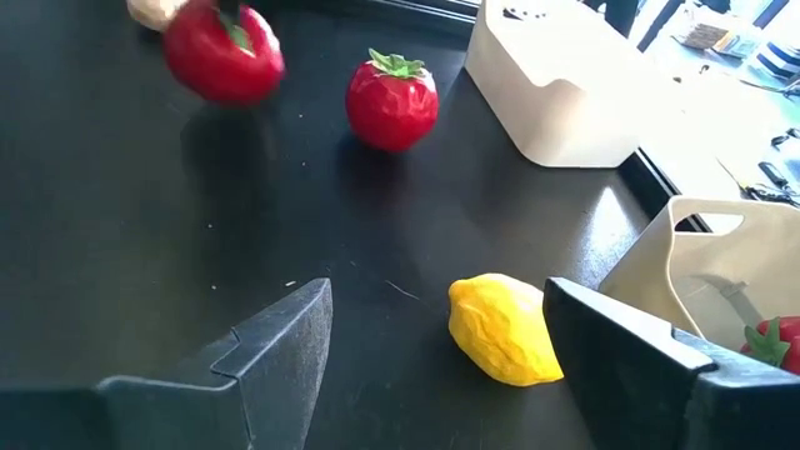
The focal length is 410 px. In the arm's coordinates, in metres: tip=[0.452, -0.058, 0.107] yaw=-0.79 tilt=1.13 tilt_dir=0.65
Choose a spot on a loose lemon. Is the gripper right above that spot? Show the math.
Loose lemon: at (505, 328)
Spot straight below the gripper: (366, 424)
Error right in the picture ≈ 0.056 m
Error up in the picture ≈ 0.035 m
Picture right, in the arm's axes = (cos(yaw), sin(yaw)) = (cos(-0.79), sin(-0.79)) = (0.704, -0.710)
Picture up, in the arm's axes = (-sin(yaw), cos(yaw)) = (0.710, 0.704)
Move = error right * picture right + error up * picture up = 0.056 * (0.704, -0.710) + 0.035 * (0.710, 0.704) = (0.064, -0.015) m
Target = tip + move = (0.452, -0.058) + (0.064, -0.015) = (0.516, -0.073) m
Distance to move = sqrt(0.064^2 + (-0.015)^2) = 0.066 m
Lined up (within 0.02 m)? 0.066 >= 0.02, so no
